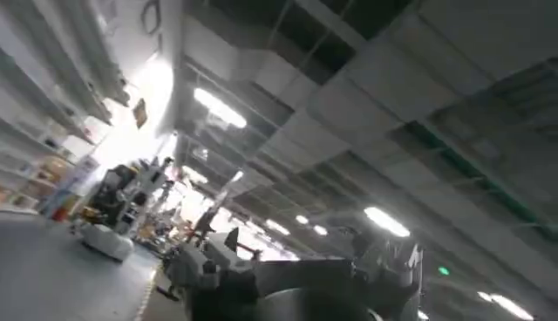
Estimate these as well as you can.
Point 55,127 vs point 145,193, which is nearer the lens? Answer in JSON.
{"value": "point 55,127"}
In this picture, how far from the camera is point 393,43 in feet? Answer in JSON.
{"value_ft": 8.8}
depth from camera for point 158,39
[feet] Answer in JSON.
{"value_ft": 13.5}
Which is nearest the camera out of point 412,31 and point 16,43? Answer in JSON.
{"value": "point 16,43"}
Point 439,65 is how far from the camera in feet? Answer in JSON.
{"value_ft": 8.5}
